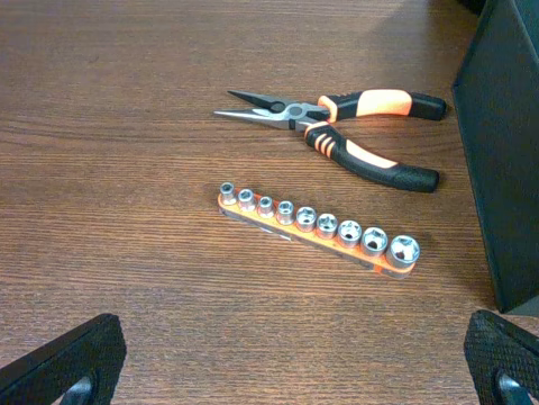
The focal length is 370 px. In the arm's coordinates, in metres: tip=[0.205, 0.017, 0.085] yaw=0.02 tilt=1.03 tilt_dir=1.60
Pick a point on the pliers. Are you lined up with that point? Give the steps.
Pliers: at (282, 113)
Where the gripper would land if lowered vertically: (298, 383)
Gap right in the image ≈ -0.013 m
Gap up in the image ≈ 0.174 m
Image right, in the arm's axes = (cos(yaw), sin(yaw)) = (cos(0.02), sin(0.02)) = (1.000, 0.020)
Image up, in the arm's axes = (-sin(yaw), cos(yaw)) = (-0.020, 1.000)
Move = gap right × image right + gap up × image up = -0.013 × (1.000, 0.020) + 0.174 × (-0.020, 1.000) = (-0.016, 0.174) m
Goal = tip + move = (0.205, 0.017) + (-0.016, 0.174) = (0.189, 0.191) m
Distance to move = √((-0.016)² + 0.174²) = 0.175 m
Lined up (within 0.02 m)? 0.175 ≥ 0.02, so no
